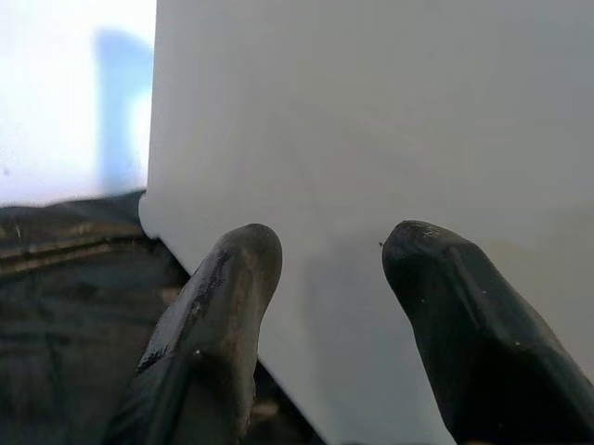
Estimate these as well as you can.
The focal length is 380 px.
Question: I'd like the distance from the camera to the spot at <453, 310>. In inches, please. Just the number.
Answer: 2.6

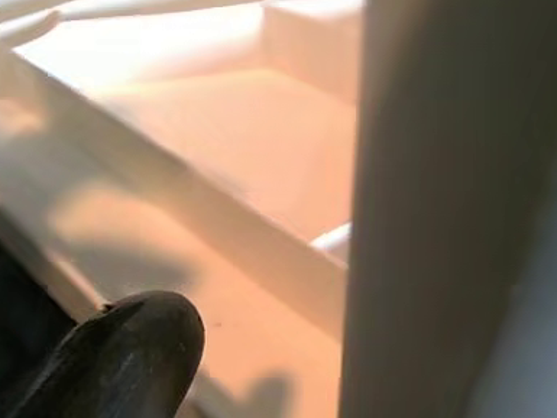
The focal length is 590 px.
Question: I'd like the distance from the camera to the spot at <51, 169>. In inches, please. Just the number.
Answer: 8.6

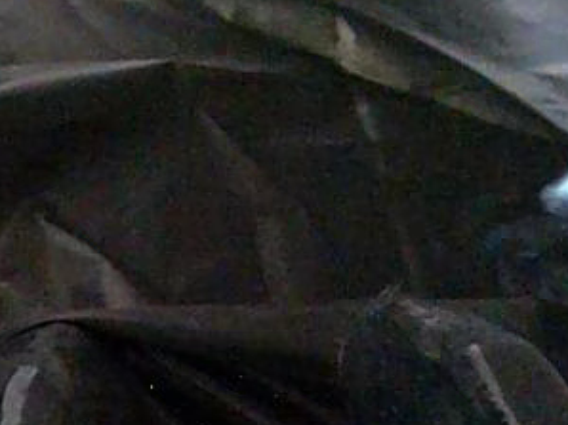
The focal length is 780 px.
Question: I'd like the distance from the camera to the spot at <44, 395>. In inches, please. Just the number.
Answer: 2.9

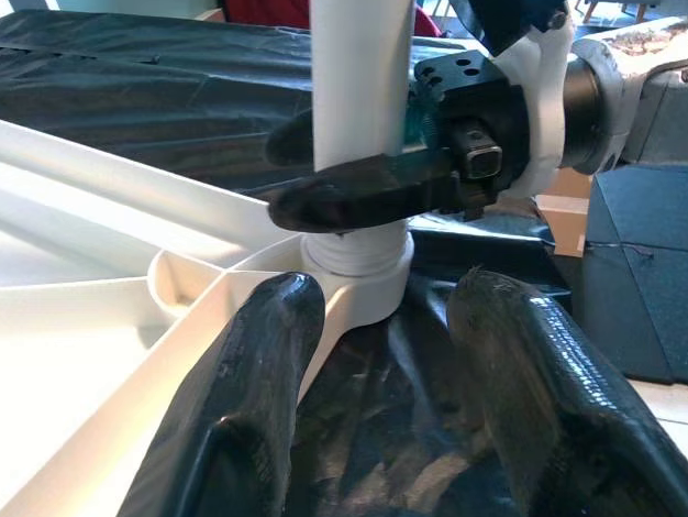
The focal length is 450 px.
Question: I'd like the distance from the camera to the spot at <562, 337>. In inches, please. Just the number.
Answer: 2.6

